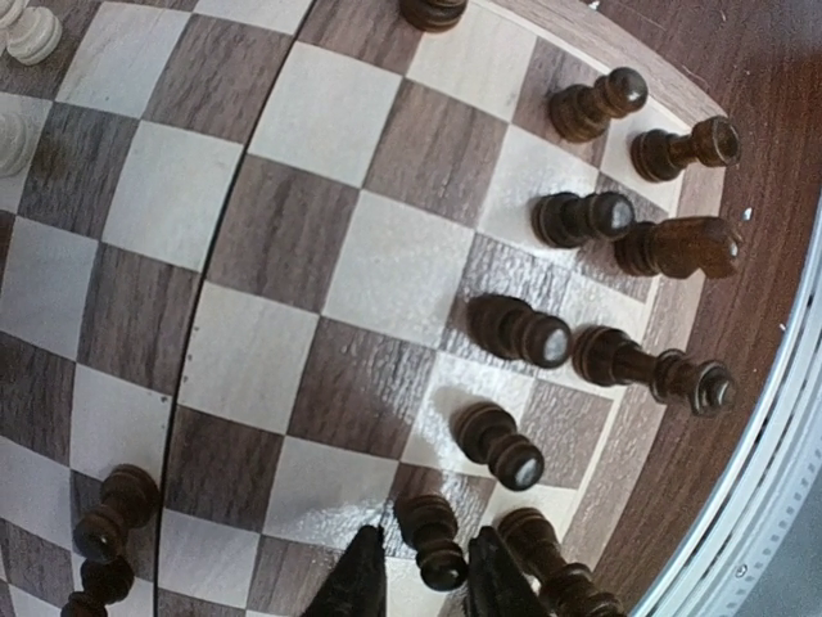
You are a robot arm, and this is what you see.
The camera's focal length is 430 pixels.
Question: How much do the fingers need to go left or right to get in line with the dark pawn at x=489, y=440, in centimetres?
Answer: right: 1.4 centimeters

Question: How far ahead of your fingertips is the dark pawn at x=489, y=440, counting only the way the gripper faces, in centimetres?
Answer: 1.5 centimeters

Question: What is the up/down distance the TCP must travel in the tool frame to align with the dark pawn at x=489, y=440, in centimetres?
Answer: up: 2.1 centimeters

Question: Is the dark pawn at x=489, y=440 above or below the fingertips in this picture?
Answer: above

